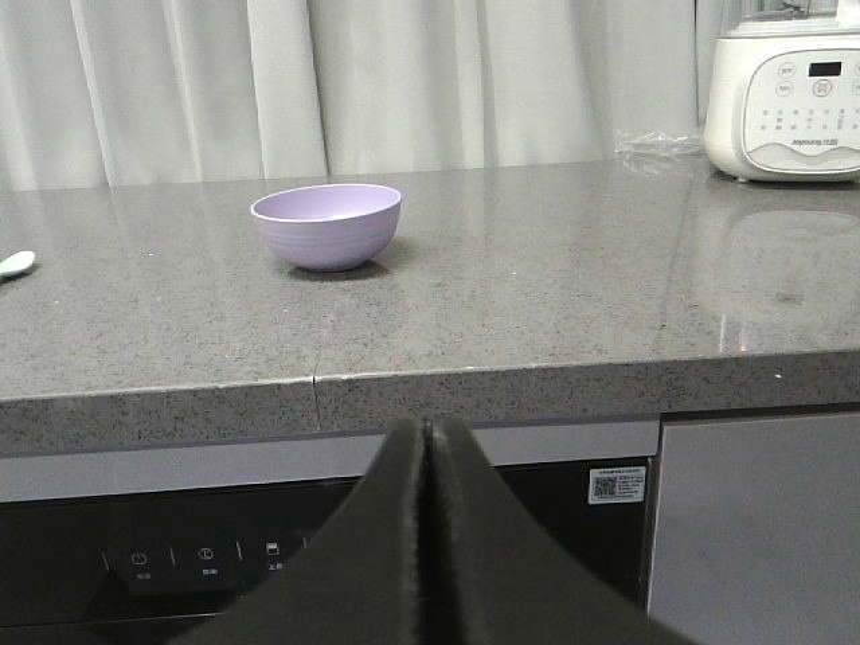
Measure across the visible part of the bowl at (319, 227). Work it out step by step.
Real size ~ 11.2 cm
Edge pixels: (260, 227), (395, 227)
Size in pixels = 395 - 260 = 135 px
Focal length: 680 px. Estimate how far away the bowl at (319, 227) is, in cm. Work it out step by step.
Distance from the camera = focal length * real size / size in pixels = 680 * 11.2 / 135 = 56.4 cm
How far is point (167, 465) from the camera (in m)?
0.45
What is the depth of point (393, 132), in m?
1.00
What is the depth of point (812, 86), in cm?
72.6
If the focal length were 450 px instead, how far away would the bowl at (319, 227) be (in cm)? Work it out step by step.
Distance from the camera = focal length * real size / size in pixels = 450 * 11.2 / 135 = 37.3 cm
